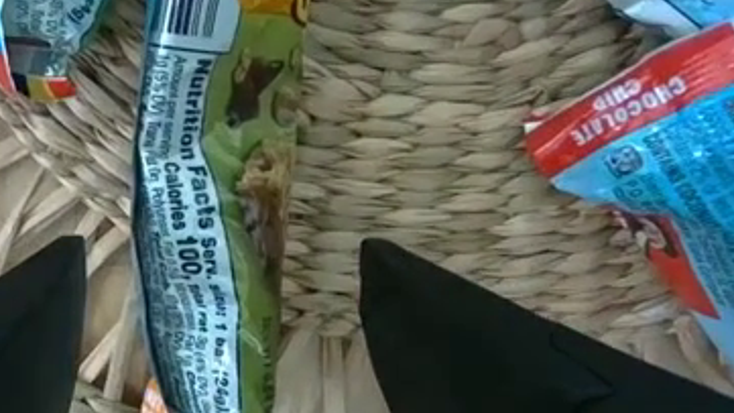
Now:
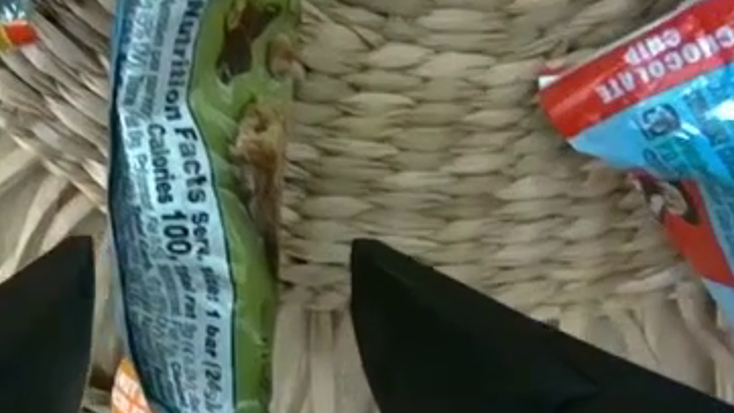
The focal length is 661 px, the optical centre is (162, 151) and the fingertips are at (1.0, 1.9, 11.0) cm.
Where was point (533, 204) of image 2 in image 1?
[528, 240]
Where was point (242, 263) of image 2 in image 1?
[245, 281]
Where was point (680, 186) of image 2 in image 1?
[655, 221]
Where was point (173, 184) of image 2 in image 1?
[186, 213]
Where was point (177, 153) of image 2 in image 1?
[190, 187]
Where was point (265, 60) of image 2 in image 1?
[271, 109]
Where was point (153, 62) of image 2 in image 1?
[169, 110]
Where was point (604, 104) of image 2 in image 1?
[579, 147]
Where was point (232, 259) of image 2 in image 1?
[236, 277]
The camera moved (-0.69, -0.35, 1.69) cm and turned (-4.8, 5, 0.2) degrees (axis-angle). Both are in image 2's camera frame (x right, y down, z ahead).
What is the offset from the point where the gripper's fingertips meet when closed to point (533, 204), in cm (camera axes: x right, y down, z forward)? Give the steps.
In image 1: (528, 240)
Lens distortion: small
Without the rotation = (528, 240) rotated by (4.8, -5, -0.2) degrees = (454, 180)
Parallax in x = 454 − 533 = -79 px
Pixels from centre = 454 − 162 = 292 px
Depth = (focal length × move right − pixels from centre × move ahead) ÷ parallax = (661 × (-0.69) − 292 × 1.69) ÷ (-79) = (-456.09 − 493.48) ÷ (-79) = -949.57 ÷ (-79) = 12.0 cm
Right of the camera = (x − centre x) × depth ÷ focal length = (533 − 162) × 12.0 ÷ 661 = 6.7 cm
Down from the camera = (y − centre y) × depth ÷ focal length = (204 − 151) × 12.0 ÷ 661 = 1.0 cm
Offset = (right, down, depth) − fingertips = (6.7, 1.0, 12.0) − (1.0, 1.9, 11.0) = (5.7, -0.9, 1.0) cm
Would closing now pinch that exact spot? no
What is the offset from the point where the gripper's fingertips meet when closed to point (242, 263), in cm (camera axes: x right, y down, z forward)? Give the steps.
In image 1: (245, 281)
Lens distortion: small
Without the rotation = (245, 281) rotated by (4.8, -5, -0.2) degrees = (187, 223)
Parallax in x = 187 − 242 = -55 px
Pixels from centre = 187 − 162 = 25 px
Depth = (focal length × move right − pixels from centre × move ahead) ÷ parallax = (661 × (-0.69) − 25 × 1.69) ÷ (-55) = (-456.09 − 42.25) ÷ (-55) = -498.34 ÷ (-55) = 9.1 cm
Right of the camera = (x − centre x) × depth ÷ focal length = (242 − 162) × 9.1 ÷ 661 = 1.1 cm
Down from the camera = (y − centre y) × depth ÷ focal length = (263 − 151) × 9.1 ÷ 661 = 1.5 cm
Offset = (right, down, depth) − fingertips = (1.1, 1.5, 9.1) − (1.0, 1.9, 11.0) = (0.1, -0.4, -1.9) cm
Would closing now pinch that exact spot? yes
